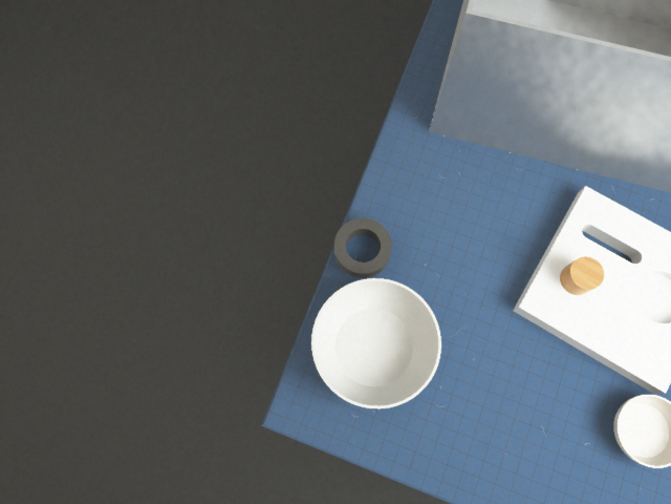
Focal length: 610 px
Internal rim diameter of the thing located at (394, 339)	104 mm
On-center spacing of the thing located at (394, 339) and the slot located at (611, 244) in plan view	236 mm
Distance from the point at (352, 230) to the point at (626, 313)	253 mm
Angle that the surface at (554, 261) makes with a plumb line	90 degrees
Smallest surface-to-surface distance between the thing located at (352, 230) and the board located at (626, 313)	122 mm
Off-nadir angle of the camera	15 degrees
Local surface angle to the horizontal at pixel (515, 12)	0 degrees
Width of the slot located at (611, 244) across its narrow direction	14 mm
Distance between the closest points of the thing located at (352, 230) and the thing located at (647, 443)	234 mm
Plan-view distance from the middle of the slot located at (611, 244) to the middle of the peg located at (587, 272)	49 mm
